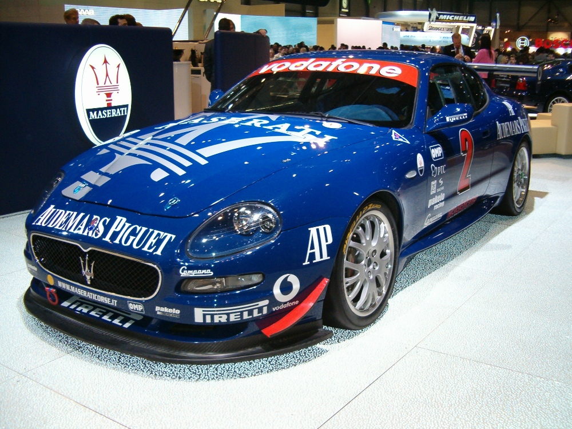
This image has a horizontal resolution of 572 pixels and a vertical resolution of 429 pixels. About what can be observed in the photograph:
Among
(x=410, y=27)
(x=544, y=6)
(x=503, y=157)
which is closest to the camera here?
(x=503, y=157)

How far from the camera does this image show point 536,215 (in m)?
4.84

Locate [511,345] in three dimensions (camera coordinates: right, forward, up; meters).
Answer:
(0.99, 2.64, -0.58)

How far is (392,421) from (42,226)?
1.56 meters

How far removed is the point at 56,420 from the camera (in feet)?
6.70

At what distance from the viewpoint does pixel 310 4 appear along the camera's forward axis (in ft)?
72.0

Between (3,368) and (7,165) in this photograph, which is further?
(7,165)

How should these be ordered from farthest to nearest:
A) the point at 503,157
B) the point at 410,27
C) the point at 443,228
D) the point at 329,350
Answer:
the point at 410,27
the point at 503,157
the point at 443,228
the point at 329,350

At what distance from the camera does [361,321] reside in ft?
8.68

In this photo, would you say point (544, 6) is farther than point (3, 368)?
Yes

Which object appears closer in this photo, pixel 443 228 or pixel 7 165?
pixel 443 228

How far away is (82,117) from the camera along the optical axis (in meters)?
4.98

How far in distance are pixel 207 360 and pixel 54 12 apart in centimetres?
1455

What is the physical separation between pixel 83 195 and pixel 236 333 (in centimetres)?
89

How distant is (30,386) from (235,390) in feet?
2.55

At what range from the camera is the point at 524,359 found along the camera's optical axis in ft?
8.25

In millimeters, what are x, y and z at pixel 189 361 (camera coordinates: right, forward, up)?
(-345, 2121, -522)

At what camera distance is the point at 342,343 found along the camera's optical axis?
2.62 m

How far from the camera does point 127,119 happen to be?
5504mm

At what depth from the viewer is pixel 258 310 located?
86.5 inches

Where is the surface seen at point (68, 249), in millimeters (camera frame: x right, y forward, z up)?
(-861, 2367, -140)

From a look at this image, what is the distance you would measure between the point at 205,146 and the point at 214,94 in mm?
1348

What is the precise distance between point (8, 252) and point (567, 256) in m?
3.56
